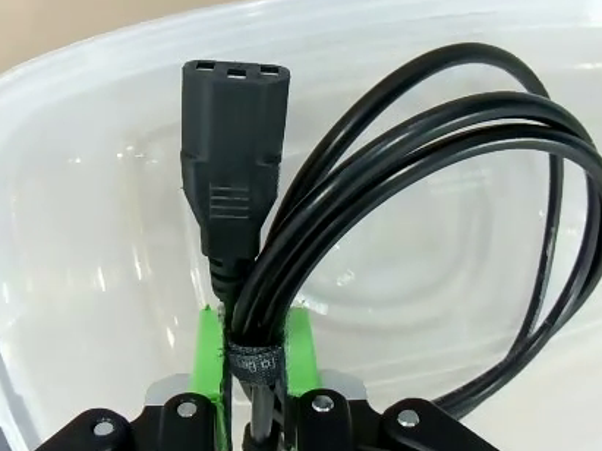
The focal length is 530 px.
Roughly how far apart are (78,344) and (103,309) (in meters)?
0.019

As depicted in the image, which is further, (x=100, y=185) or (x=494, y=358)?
(x=494, y=358)

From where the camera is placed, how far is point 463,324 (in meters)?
0.257

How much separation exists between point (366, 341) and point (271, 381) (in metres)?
0.119

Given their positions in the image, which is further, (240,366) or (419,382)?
(419,382)

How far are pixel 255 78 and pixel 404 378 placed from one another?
192 mm

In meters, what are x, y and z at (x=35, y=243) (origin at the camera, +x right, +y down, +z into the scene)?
(-0.106, 0.008, 0.194)

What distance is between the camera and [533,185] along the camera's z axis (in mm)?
239

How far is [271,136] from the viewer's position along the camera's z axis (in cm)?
12.2

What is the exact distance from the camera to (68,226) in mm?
201

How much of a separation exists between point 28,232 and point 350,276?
14.1 cm

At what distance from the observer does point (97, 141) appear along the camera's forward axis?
197 millimetres

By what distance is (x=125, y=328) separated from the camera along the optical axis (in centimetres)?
22.1

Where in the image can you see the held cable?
(443, 150)

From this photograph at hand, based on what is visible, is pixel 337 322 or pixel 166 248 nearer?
pixel 166 248

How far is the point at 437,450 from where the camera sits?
96 mm

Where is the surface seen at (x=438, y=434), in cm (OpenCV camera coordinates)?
(2.8, 4.2, 10.0)

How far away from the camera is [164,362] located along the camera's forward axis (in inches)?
9.03
